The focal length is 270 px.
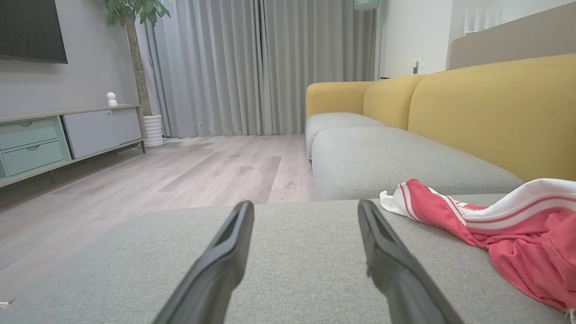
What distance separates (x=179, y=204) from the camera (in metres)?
1.48

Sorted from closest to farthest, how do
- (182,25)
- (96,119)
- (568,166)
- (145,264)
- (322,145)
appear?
(145,264) → (568,166) → (322,145) → (96,119) → (182,25)

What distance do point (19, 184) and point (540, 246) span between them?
2.80 metres

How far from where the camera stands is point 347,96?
2779 millimetres

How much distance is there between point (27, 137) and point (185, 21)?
2.53m

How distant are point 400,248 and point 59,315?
1.135 feet

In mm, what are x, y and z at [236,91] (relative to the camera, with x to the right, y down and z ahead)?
(-690, -942, 3723)

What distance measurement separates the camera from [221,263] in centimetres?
7.4

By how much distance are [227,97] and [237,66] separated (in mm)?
424

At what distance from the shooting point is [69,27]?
7.918 feet

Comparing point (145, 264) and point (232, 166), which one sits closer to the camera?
point (145, 264)

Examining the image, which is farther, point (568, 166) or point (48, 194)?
point (48, 194)

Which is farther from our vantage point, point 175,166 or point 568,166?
point 175,166

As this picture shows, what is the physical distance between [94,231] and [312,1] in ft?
11.18

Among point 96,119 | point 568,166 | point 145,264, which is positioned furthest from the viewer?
point 96,119

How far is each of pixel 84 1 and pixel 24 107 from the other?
4.201ft

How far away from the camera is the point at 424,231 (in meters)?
0.34

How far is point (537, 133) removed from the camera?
2.266 ft

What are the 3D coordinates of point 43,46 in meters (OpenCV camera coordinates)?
(-1.804, -0.855, 2.052)

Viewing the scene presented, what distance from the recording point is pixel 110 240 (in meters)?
0.41

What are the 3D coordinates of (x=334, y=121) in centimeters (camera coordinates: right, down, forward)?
(34.2, -29.3, 197.6)

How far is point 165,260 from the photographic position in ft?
1.09

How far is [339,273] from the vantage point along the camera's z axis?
0.913 feet
